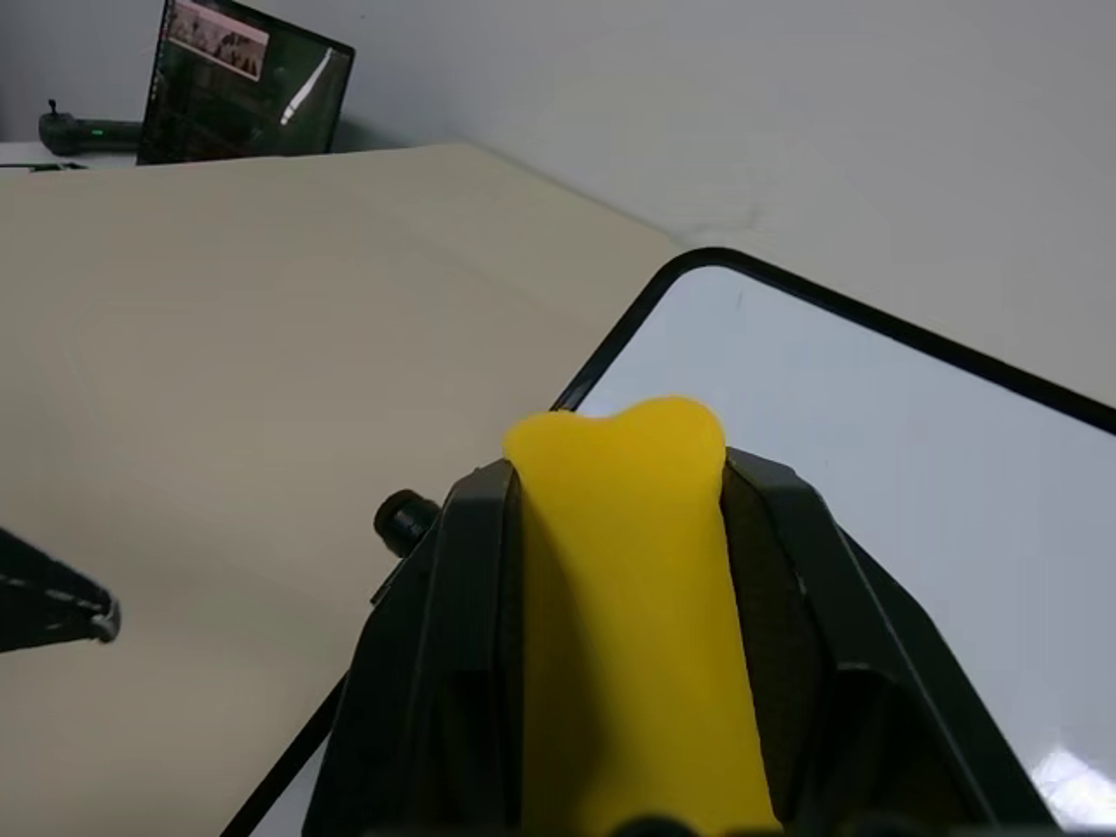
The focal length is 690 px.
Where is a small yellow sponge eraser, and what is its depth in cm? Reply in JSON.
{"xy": [637, 693], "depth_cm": 8.6}
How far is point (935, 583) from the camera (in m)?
0.113
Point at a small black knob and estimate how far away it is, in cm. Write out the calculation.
Location: (405, 518)
Edges: (386, 541), (421, 498)
Span in the image = √((421 − 386)² + (541 − 498)²) = 55 px
Physical span ≈ 1.1 cm
Depth = focal length × physical span ÷ span in the image = 690 × 1.1 ÷ 55 = 13.8 cm
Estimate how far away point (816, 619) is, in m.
0.064
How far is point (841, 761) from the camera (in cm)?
6.4
